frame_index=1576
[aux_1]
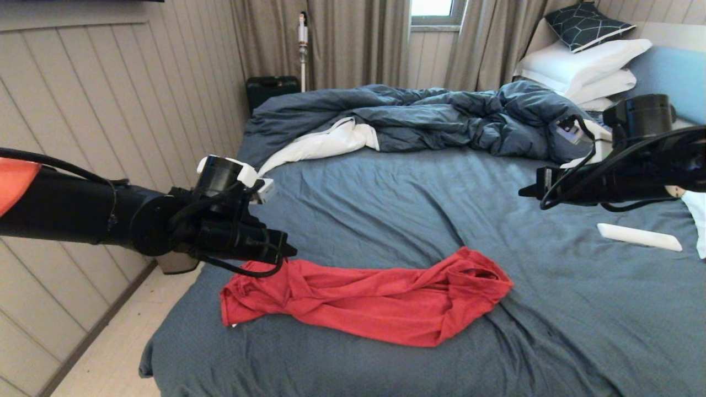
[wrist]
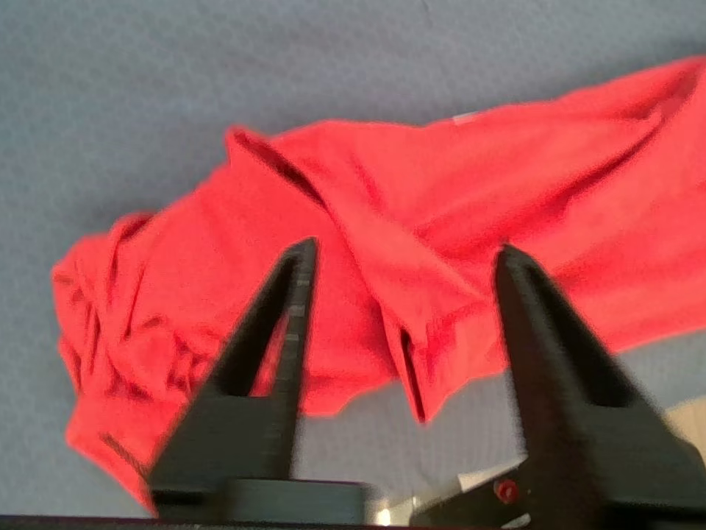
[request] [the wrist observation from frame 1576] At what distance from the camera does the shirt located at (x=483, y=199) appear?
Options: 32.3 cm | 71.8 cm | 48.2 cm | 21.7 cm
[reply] 21.7 cm
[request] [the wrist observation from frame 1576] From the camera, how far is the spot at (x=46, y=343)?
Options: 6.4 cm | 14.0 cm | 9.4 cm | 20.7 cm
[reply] 20.7 cm
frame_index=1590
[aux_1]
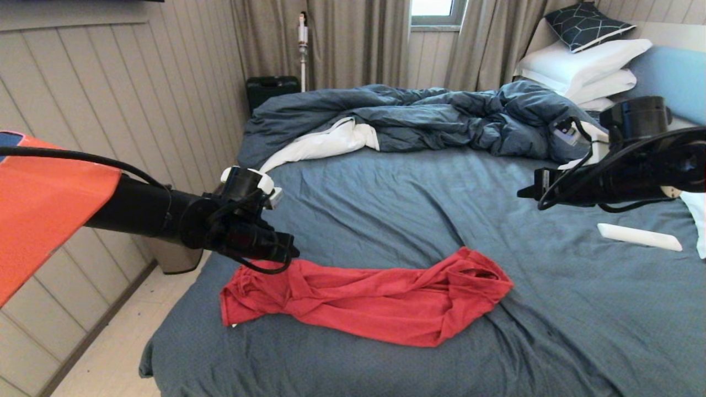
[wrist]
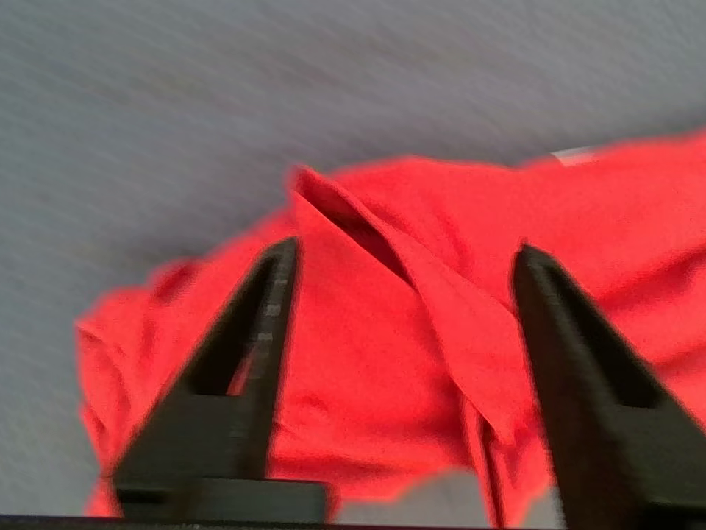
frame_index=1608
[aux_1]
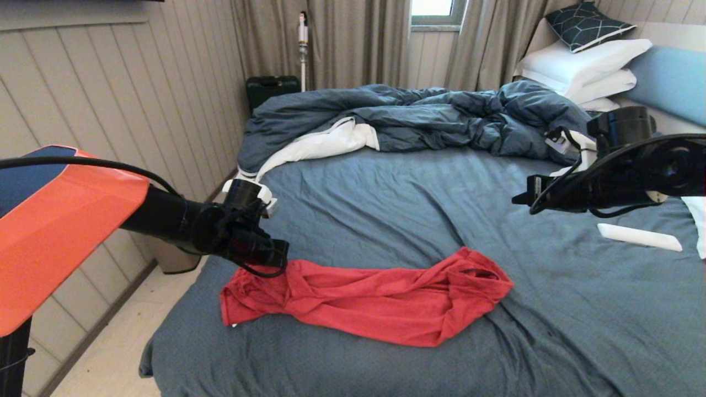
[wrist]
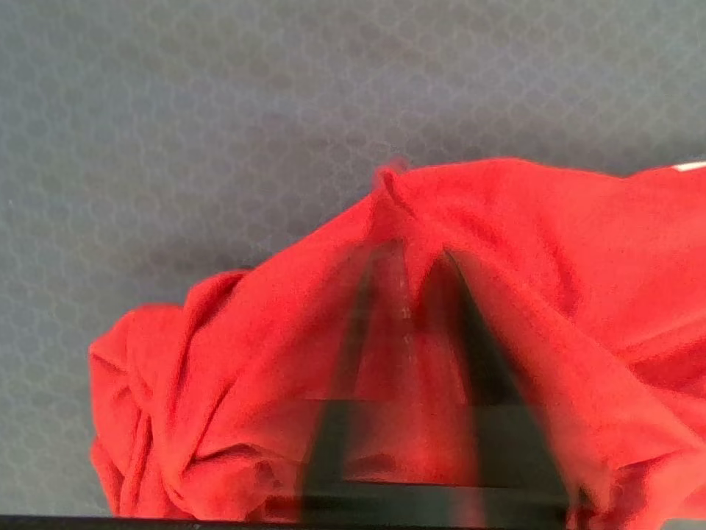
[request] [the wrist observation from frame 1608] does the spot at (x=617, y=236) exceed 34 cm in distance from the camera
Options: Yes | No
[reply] No
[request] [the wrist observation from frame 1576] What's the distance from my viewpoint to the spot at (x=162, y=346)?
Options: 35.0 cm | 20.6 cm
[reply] 20.6 cm
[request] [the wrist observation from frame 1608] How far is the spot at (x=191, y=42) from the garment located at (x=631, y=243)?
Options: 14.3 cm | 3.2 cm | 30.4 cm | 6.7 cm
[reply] 14.3 cm
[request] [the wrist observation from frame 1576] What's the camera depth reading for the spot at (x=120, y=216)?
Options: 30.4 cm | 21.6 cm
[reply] 21.6 cm
